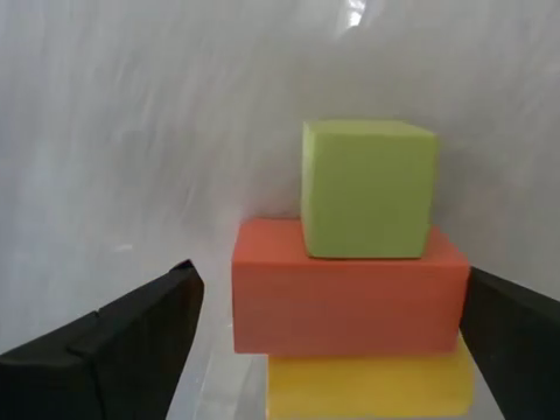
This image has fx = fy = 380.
(1) What's the fingertip-to-target distance if the target is the light green cube located at [368, 186]? Report lengths in cm.
Solution: I'd put it at 3.5 cm.
(2) The gripper tips — how far from the red block located at [349, 291]? Report lengths in cm.
Solution: About 1.7 cm from the red block located at [349, 291].
(3) how far is the yellow block located at [366, 385] off the gripper line vertically in the hand cam
Report lengths in cm.
Solution: Should be 2.1 cm down.
(4) Looking at the image, how far left or right of the fingertips is the yellow block located at [366, 385]? Report lengths in cm.
Solution: 0.9 cm right, approximately.
